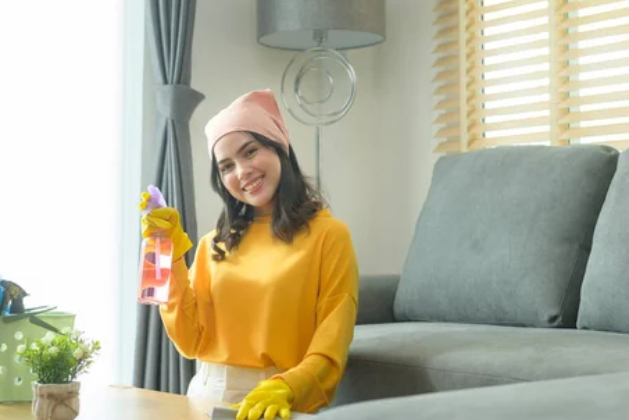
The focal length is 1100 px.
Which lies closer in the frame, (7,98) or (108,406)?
(108,406)

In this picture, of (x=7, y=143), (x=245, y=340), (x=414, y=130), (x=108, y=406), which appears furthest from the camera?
(x=414, y=130)

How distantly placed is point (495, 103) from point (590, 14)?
0.52 meters

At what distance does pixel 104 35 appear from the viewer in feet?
12.1

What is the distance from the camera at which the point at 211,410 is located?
1.92 m

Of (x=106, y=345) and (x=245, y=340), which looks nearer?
(x=245, y=340)

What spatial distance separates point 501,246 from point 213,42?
155cm

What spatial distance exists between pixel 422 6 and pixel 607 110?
3.21 ft

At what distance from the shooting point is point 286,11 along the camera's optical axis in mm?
3737

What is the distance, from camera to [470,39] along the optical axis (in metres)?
3.99

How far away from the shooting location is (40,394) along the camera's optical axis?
1880mm

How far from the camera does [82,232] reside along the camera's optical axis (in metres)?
3.60

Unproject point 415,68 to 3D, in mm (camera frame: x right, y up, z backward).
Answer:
(391, 544, -4249)

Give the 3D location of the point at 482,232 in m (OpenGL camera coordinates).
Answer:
(0.47, -0.06, -3.06)

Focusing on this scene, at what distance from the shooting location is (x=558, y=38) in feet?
12.2

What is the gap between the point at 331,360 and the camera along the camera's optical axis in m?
2.29

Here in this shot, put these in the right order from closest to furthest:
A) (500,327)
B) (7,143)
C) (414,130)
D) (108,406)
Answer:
(108,406)
(500,327)
(7,143)
(414,130)

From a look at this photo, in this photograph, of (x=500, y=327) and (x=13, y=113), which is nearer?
(x=500, y=327)

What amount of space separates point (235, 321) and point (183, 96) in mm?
1439

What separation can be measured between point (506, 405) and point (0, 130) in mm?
2670

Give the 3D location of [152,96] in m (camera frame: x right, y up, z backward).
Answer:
(-0.57, 0.40, -3.84)

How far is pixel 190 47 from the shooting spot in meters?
3.78

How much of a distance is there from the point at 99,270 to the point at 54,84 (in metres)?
0.63
